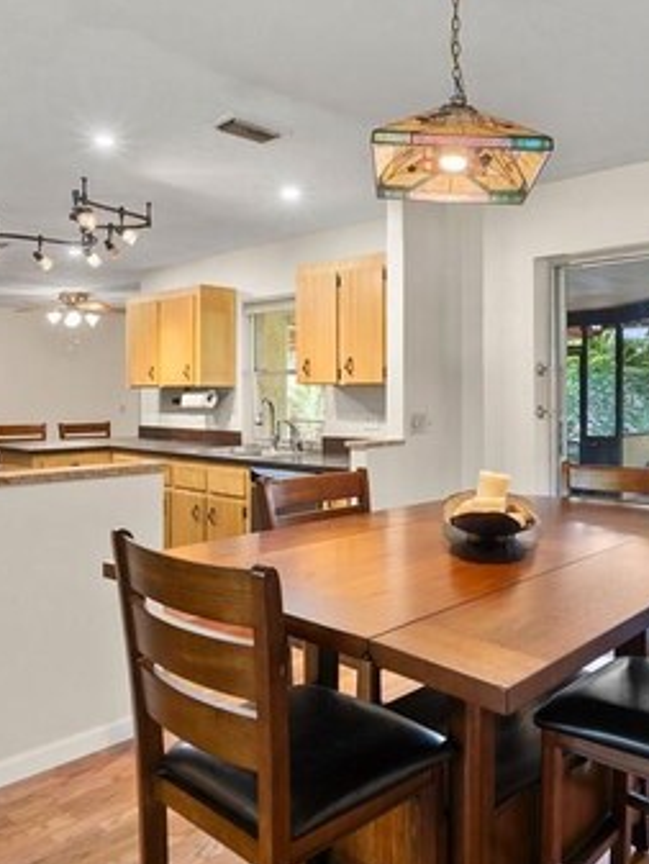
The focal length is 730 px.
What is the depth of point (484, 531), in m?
1.859
